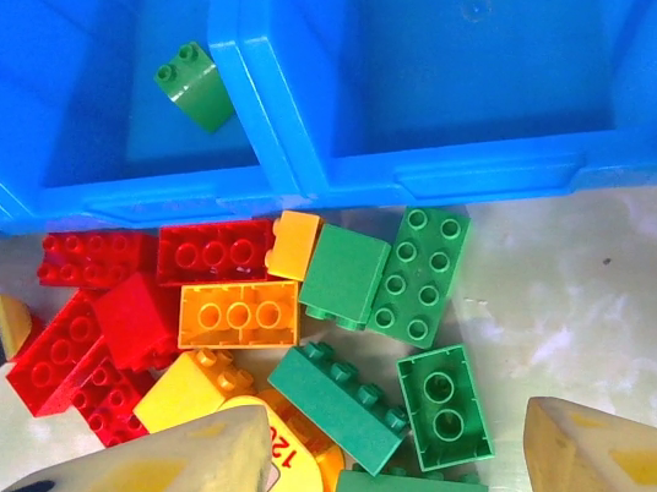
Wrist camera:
[request] If I want a cropped picture showing the green lego located at x=190, y=78 without the small green brick located at x=348, y=261, should I cut from the left or right side?
[reply] right
[request] To check whether a tray fits between them, you run a ruler from the green lego located at x=190, y=78 toward the small green brick located at x=348, y=261. Which way in the picture does it point, left or right?
[reply] right
[request] Sorting by position in the frame with the highest in the image listed first, which of the small green brick located at x=348, y=261 or the green lego located at x=190, y=78 comes first?
[reply] the green lego
